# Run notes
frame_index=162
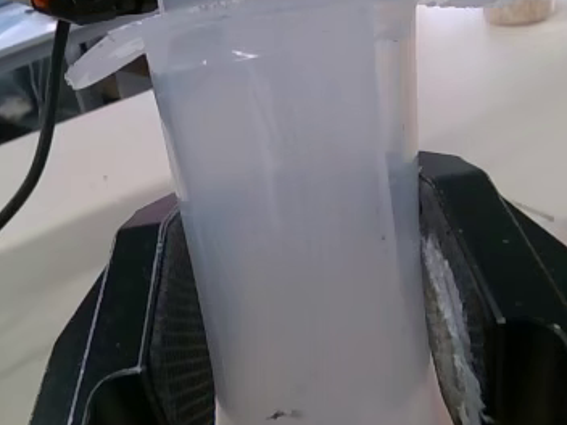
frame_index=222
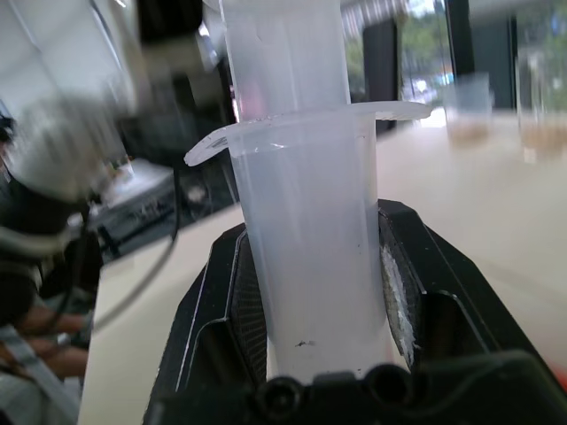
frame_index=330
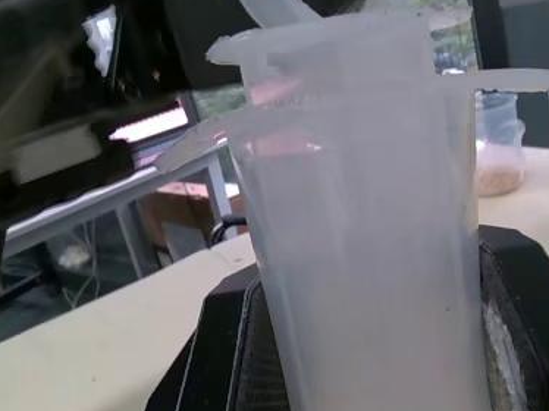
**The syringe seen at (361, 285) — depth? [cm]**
roughly 7.5 centimetres

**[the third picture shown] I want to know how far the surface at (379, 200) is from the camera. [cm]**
roughly 7.3 centimetres

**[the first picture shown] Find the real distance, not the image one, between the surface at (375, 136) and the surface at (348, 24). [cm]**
roughly 1.4 centimetres

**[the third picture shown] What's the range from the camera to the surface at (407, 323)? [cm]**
roughly 7.6 centimetres

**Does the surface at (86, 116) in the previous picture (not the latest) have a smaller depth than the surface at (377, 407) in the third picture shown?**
no

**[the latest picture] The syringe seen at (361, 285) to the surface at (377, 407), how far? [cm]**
roughly 1.8 centimetres

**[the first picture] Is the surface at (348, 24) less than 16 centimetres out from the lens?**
yes

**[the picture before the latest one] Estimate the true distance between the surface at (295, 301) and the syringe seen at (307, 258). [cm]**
roughly 1.1 centimetres

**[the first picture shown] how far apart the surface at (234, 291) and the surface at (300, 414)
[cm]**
roughly 1.9 centimetres

